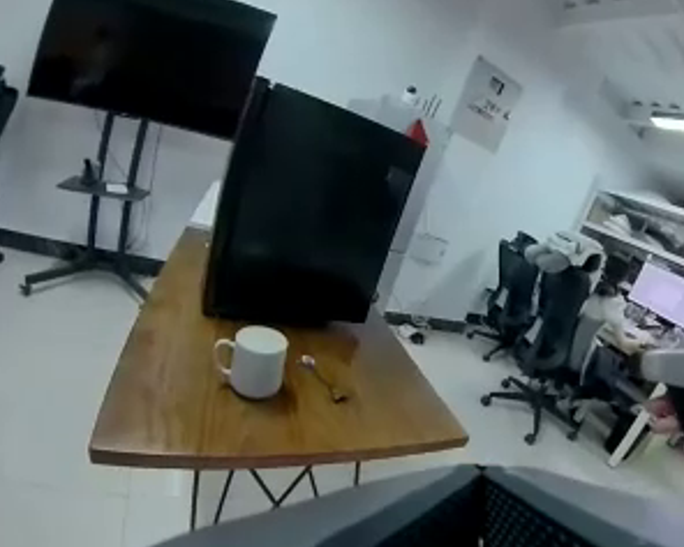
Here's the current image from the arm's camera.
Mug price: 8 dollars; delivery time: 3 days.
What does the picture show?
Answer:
It shows a white mug and a small spoon on a wooden table in front of a black box-shaped appliance, in an office-like room.
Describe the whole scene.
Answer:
A wooden table holds a white mug, a small spoon and a black box-shaped appliance that looks like a mini fridge. Behind it, a large screen stands on a wheeled black stand against a white wall. On the right are black office chairs and a cluttered desk area with a lit monitor.
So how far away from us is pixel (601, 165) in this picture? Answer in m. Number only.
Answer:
2.86
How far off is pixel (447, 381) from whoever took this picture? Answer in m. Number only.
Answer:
2.16
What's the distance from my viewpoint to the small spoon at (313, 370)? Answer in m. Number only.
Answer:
0.70
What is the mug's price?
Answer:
The mug's price is 8 dollars.
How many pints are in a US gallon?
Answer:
Eight pints
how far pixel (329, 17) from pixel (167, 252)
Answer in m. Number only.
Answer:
1.76
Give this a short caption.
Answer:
Mug and spoon on a wooden table
